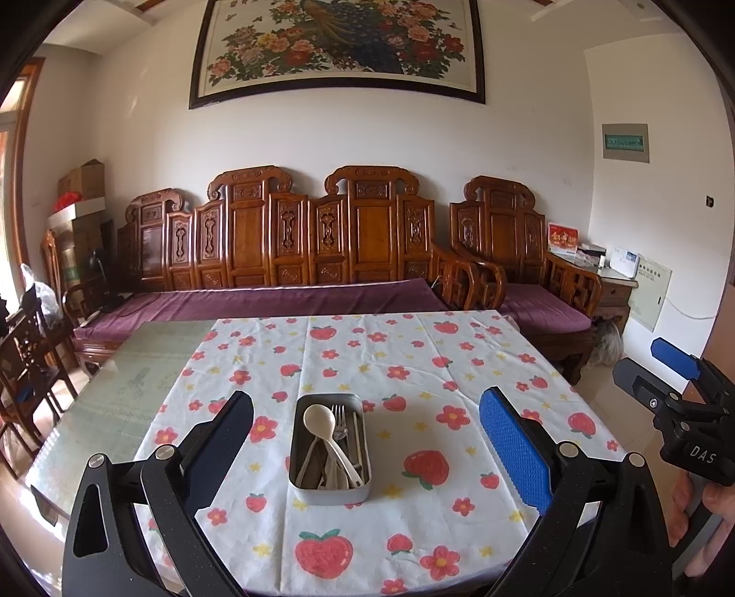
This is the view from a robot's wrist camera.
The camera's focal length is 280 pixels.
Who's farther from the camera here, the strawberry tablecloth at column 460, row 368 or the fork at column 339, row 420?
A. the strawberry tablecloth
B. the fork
A.
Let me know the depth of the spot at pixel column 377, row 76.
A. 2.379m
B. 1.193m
B.
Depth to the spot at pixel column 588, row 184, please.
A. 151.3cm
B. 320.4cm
A.
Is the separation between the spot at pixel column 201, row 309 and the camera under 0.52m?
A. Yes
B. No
B.
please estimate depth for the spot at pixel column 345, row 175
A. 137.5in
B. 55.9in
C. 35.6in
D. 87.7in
B.
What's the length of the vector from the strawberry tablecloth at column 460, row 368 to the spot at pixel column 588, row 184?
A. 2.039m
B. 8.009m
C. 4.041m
A.
